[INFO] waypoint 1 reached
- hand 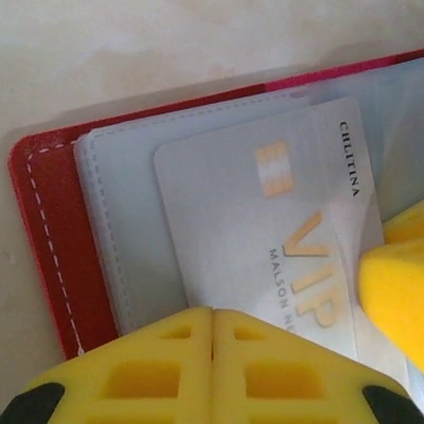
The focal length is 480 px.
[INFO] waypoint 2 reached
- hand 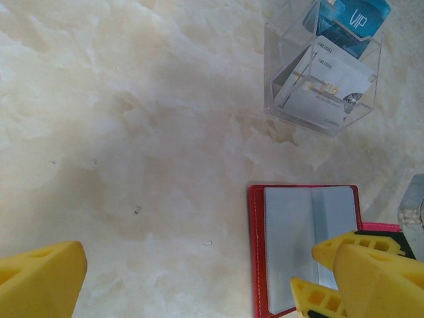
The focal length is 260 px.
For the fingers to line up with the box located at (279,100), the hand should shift 6 centimetres right.
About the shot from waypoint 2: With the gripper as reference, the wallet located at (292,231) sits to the right.
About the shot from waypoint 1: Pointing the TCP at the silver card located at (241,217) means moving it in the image up.
